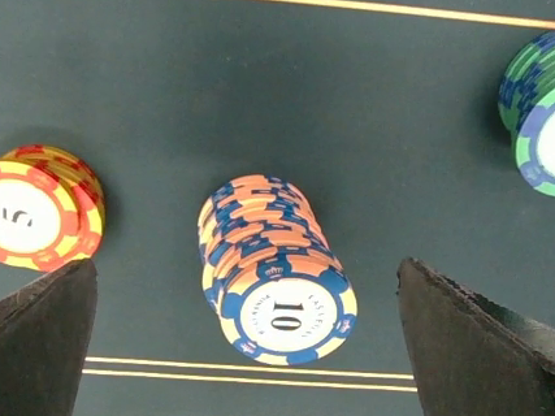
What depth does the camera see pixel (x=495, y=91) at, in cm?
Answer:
I'd estimate 18.4 centimetres.
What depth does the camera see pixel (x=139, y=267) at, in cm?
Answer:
I'd estimate 21.1 centimetres.
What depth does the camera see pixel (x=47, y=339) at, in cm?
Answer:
I'd estimate 11.1 centimetres.
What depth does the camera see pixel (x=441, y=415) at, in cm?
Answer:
I'd estimate 12.1 centimetres.
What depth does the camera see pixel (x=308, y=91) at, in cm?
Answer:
I'd estimate 18.0 centimetres.
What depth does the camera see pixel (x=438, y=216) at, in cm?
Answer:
I'd estimate 20.7 centimetres.
